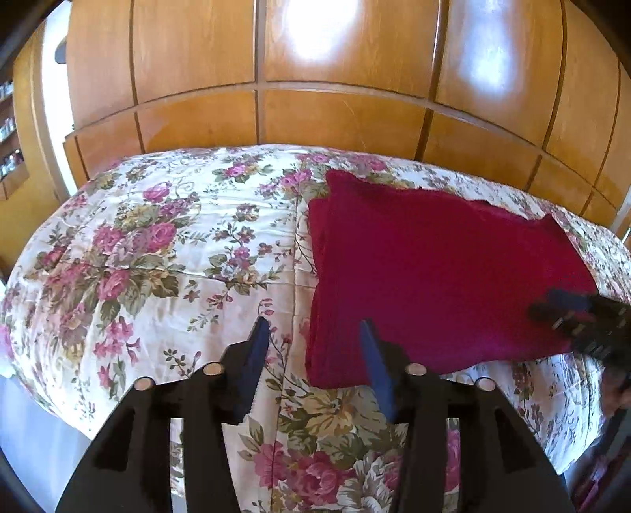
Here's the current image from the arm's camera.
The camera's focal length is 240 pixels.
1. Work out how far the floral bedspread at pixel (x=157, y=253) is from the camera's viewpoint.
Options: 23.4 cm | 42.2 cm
23.4 cm
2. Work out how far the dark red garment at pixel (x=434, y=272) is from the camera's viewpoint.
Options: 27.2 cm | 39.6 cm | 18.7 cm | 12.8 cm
18.7 cm
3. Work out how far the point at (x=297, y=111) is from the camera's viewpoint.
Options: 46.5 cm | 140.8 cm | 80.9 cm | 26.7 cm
46.5 cm
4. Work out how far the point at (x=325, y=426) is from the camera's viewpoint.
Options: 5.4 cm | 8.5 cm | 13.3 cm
13.3 cm
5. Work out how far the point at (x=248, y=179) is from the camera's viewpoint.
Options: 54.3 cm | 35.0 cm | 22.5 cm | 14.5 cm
35.0 cm
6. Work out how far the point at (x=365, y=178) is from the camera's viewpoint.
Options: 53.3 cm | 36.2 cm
36.2 cm
